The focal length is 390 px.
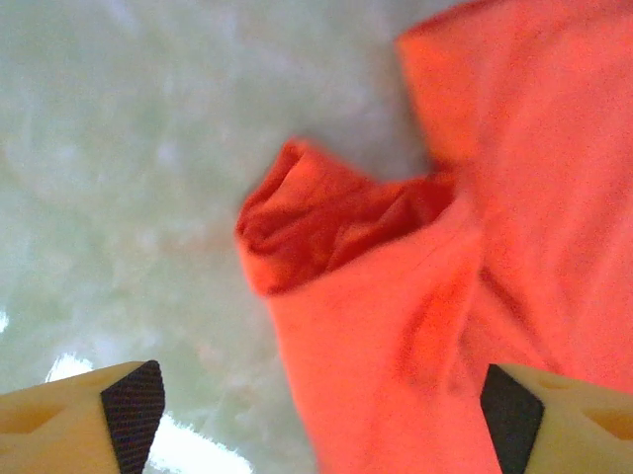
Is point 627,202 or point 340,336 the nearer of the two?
point 340,336

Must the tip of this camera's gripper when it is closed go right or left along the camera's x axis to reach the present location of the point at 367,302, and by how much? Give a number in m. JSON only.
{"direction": "right", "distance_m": 0.020}

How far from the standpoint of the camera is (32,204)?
0.15m

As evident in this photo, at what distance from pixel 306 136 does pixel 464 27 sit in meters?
0.10

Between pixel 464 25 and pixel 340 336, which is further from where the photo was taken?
pixel 464 25

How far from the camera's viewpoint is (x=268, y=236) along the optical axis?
0.17m

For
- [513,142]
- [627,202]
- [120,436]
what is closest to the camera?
[120,436]

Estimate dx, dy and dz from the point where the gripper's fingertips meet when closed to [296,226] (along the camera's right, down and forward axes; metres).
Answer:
(-0.010, -0.034, 0.079)

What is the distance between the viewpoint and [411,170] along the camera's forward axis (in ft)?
0.67

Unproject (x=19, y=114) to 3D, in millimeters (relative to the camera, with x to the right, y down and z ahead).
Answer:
(-108, -44, 139)

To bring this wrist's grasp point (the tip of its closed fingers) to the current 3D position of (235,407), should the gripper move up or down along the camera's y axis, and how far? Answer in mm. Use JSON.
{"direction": "down", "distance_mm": 55}

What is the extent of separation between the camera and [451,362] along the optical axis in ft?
0.61

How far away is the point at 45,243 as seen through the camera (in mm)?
150

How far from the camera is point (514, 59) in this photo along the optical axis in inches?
8.46

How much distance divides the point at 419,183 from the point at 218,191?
93 millimetres

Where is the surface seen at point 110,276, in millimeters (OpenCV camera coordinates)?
(-86, 16, 160)

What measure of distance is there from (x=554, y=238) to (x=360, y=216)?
15.5 cm

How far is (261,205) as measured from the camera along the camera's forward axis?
0.17m

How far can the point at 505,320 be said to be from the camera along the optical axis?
229mm

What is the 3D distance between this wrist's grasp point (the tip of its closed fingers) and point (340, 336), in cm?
7.0

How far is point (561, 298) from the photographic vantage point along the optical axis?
0.879ft

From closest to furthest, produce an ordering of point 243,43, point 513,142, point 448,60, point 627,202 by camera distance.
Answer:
point 243,43 → point 448,60 → point 513,142 → point 627,202

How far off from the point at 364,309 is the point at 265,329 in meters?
0.06

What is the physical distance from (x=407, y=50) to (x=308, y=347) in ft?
0.48

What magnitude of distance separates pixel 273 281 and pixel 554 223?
0.19 m

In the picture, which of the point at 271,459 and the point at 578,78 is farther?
the point at 578,78

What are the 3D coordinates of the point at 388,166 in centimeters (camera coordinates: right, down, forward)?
(3.7, -3.6, 19.8)
